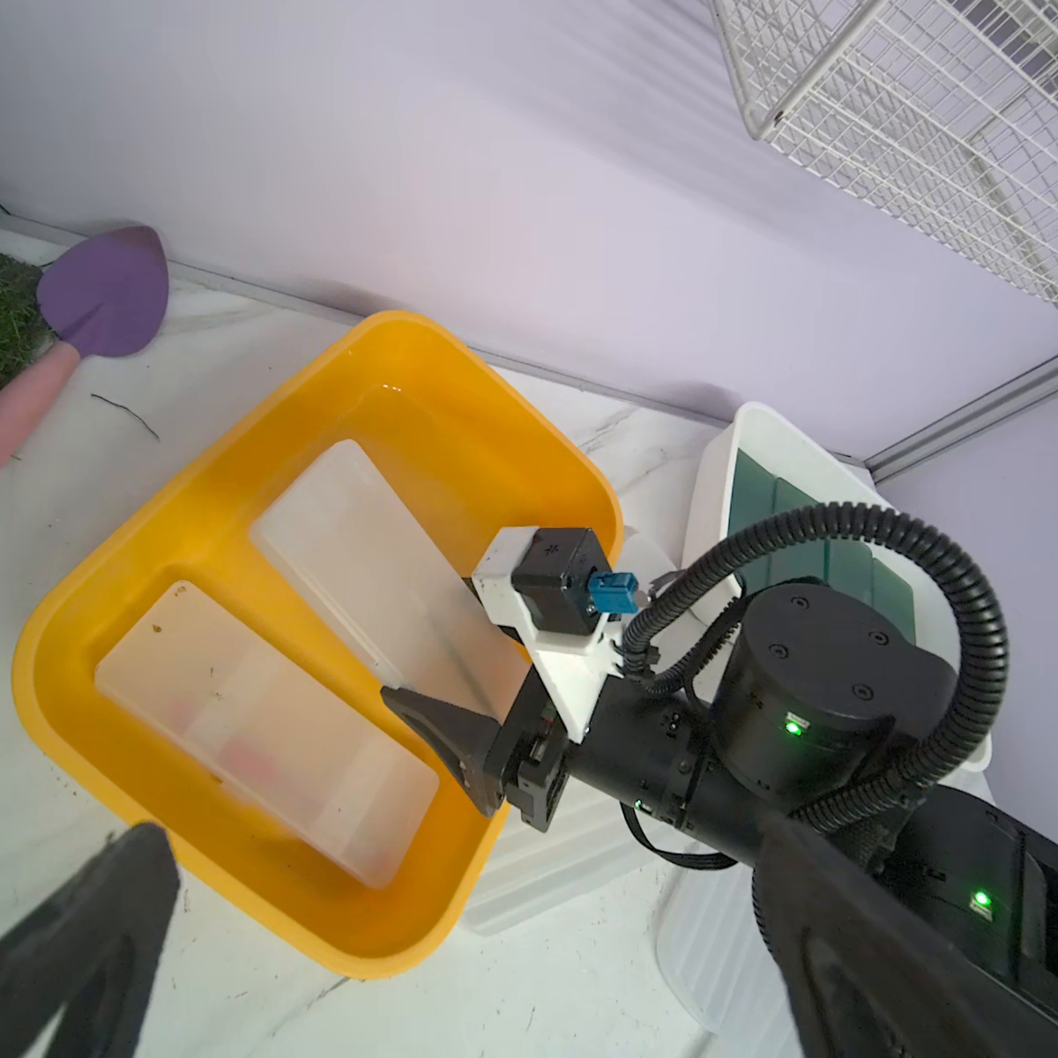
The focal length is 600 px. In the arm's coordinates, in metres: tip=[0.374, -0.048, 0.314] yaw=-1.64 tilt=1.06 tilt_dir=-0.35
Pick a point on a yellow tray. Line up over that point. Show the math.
Yellow tray: at (482, 468)
Going straight down, the gripper lands at: (259, 880)
Offset right in the image ~ 0.141 m
Offset up in the image ~ 0.289 m
Image right, in the arm's axes = (cos(yaw), sin(yaw)) = (cos(-1.64), sin(-1.64)) = (-0.069, -0.998)
Image up, in the arm's axes = (-sin(yaw), cos(yaw)) = (0.998, -0.069)
Move = offset right * image right + offset up * image up = 0.141 * (-0.069, -0.998) + 0.289 * (0.998, -0.069) = (0.279, -0.161) m
Target = tip + move = (0.374, -0.048) + (0.279, -0.161) = (0.653, -0.209) m
Length of the move = sqrt(0.279**2 + (-0.161)**2) = 0.322 m
Already lined up (within 0.02 m)? 0.322 >= 0.02, so no
